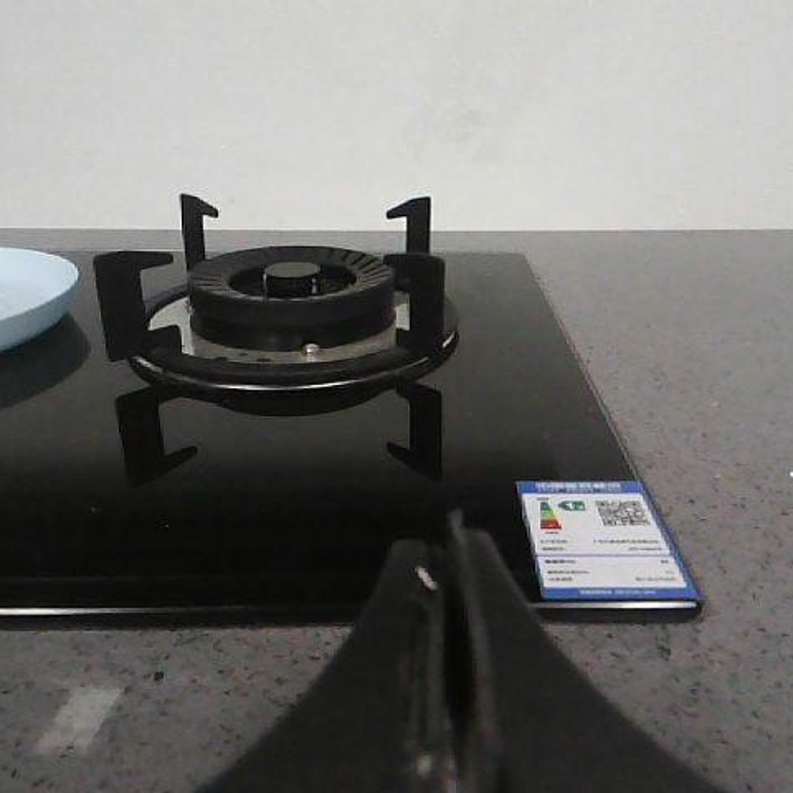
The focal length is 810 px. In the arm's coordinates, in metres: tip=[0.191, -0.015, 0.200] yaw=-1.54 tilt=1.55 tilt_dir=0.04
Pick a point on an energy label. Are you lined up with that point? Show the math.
Energy label: at (605, 539)
Going straight down, the gripper lands: below the picture
Gap right in the picture ≈ 0.050 m
Gap up in the picture ≈ 0.130 m
Picture right, in the arm's axes = (cos(yaw), sin(yaw)) = (cos(-1.54), sin(-1.54)) = (0.031, -1.000)
Picture up, in the arm's axes = (-sin(yaw), cos(yaw)) = (1.000, 0.031)
Move = gap right * picture right + gap up * picture up = 0.050 * (0.031, -1.000) + 0.130 * (1.000, 0.031) = (0.132, -0.046) m
New position = tip + move = (0.191, -0.015) + (0.132, -0.046) = (0.323, -0.061) m
Distance to move = sqrt(0.132^2 + (-0.046)^2) = 0.140 m
Lined up (within 0.02 m)? 0.140 >= 0.02, so no
